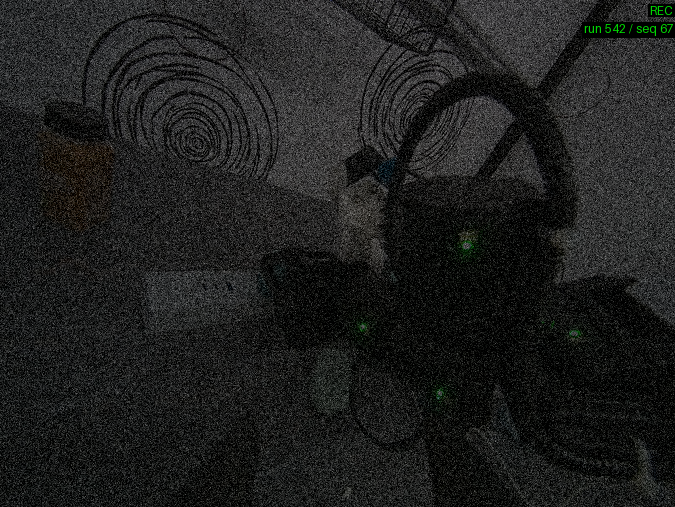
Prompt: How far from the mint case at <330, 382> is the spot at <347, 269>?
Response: around 117 mm

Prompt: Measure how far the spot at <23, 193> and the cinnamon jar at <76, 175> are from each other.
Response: around 98 mm

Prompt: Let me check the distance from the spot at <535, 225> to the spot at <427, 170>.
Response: around 739 mm

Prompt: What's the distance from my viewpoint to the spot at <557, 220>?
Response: around 102 mm

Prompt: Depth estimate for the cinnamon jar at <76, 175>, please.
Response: around 259 mm

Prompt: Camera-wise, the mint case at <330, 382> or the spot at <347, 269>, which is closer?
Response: the spot at <347, 269>

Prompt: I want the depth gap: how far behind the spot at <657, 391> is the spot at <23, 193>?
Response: around 178 mm

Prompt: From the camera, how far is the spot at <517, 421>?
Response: around 120 mm

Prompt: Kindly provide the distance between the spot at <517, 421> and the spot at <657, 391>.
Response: around 62 mm

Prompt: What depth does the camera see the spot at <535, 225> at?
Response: around 111 mm

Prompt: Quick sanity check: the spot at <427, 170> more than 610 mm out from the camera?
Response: yes

